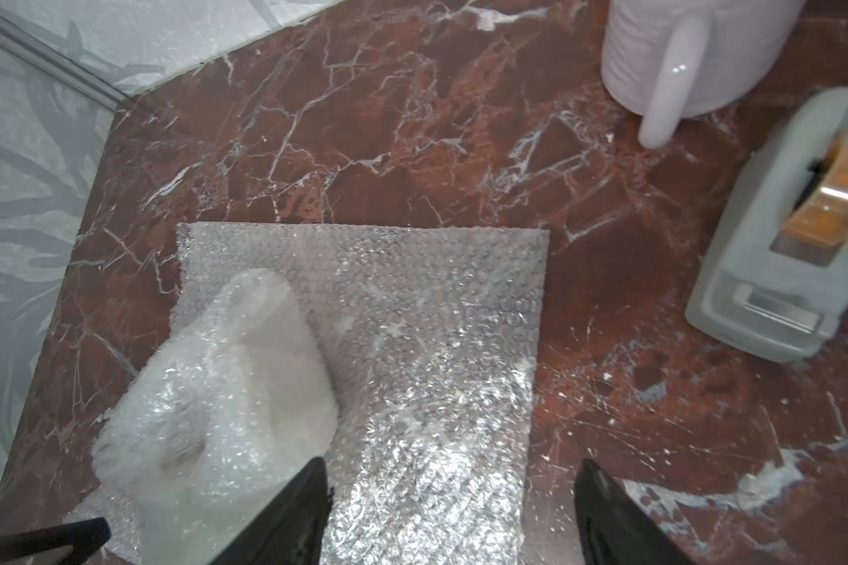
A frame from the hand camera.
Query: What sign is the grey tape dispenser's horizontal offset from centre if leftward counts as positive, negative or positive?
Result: Negative
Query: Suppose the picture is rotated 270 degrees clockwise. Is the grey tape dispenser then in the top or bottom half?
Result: Top
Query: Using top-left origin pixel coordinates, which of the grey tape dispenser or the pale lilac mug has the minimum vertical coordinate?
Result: The pale lilac mug
